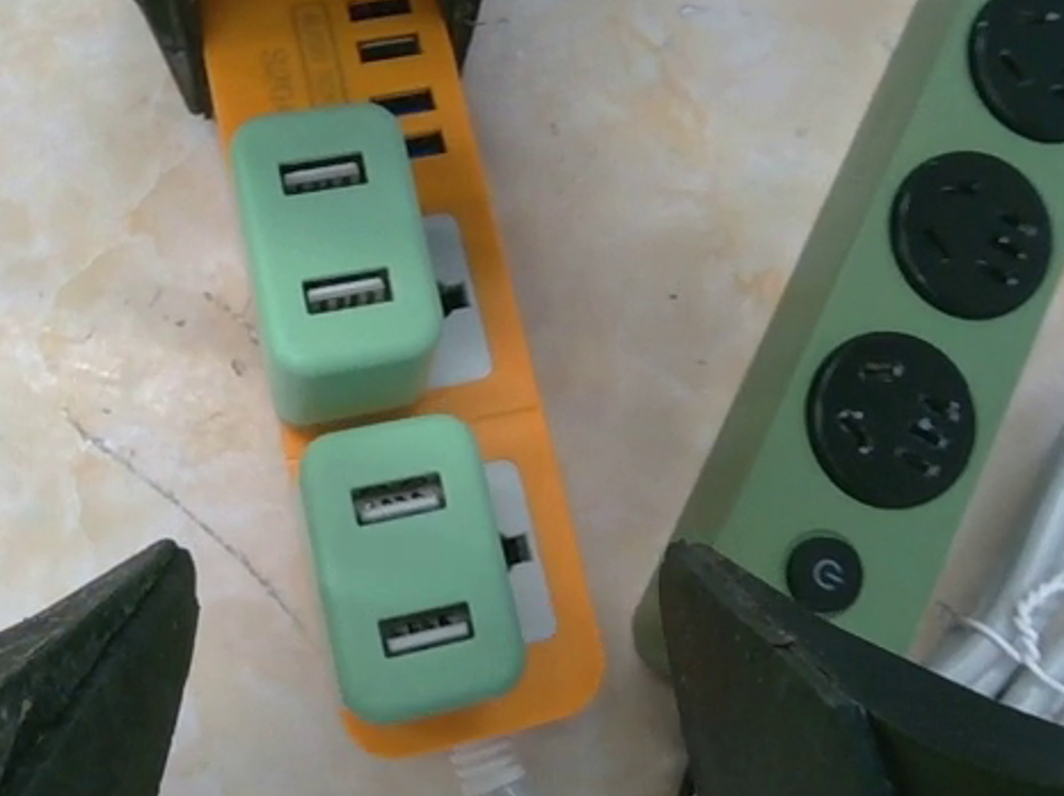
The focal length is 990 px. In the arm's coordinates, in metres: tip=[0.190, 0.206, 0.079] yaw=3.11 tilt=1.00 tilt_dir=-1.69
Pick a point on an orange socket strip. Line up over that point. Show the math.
Orange socket strip: at (284, 62)
Going straight down, the gripper lands at: (432, 566)
Offset right in the image ≈ -0.026 m
Offset up in the image ≈ 0.097 m
Image right, in the arm's axes = (cos(yaw), sin(yaw)) = (cos(3.11), sin(3.11)) = (-1.000, 0.032)
Image up, in the arm's axes = (-sin(yaw), cos(yaw)) = (-0.032, -1.000)
Move = offset right × image right + offset up × image up = -0.026 × (-1.000, 0.032) + 0.097 × (-0.032, -1.000) = (0.023, -0.098) m
Goal = tip + move = (0.190, 0.206) + (0.023, -0.098) = (0.213, 0.108) m
Length of the move = √(0.023² + (-0.098)²) = 0.101 m
Already lined up (within 0.02 m)? 0.101 ≥ 0.02, so no
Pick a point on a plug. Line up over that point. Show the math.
Plug: at (413, 561)
Going straight down, the gripper lands at: (432, 566)
Offset right in the image ≈ -0.004 m
Offset up in the image ≈ 0.001 m
Image right, in the arm's axes = (cos(yaw), sin(yaw)) = (cos(3.11), sin(3.11)) = (-1.000, 0.032)
Image up, in the arm's axes = (-sin(yaw), cos(yaw)) = (-0.032, -1.000)
Move = offset right × image right + offset up × image up = -0.004 × (-1.000, 0.032) + 0.001 × (-0.032, -1.000) = (0.004, -0.001) m
Goal = tip + move = (0.190, 0.206) + (0.004, -0.001) = (0.194, 0.205) m
Length of the move = √(0.004² + (-0.001)²) = 0.004 m
Already lined up (within 0.02 m)? 0.004 < 0.02, so yes
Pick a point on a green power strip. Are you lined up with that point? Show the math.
Green power strip: at (872, 401)
Going straight down, the gripper lands at: (432, 566)
Offset right in the image ≈ 0.093 m
Offset up in the image ≈ 0.033 m
Image right, in the arm's axes = (cos(yaw), sin(yaw)) = (cos(3.11), sin(3.11)) = (-1.000, 0.032)
Image up, in the arm's axes = (-sin(yaw), cos(yaw)) = (-0.032, -1.000)
Move = offset right × image right + offset up × image up = 0.093 × (-1.000, 0.032) + 0.033 × (-0.032, -1.000) = (-0.094, -0.030) m
Goal = tip + move = (0.190, 0.206) + (-0.094, -0.030) = (0.096, 0.176) m
Length of the move = √((-0.094)² + (-0.030)²) = 0.099 m
Lined up (within 0.02 m)? 0.099 ≥ 0.02, so no
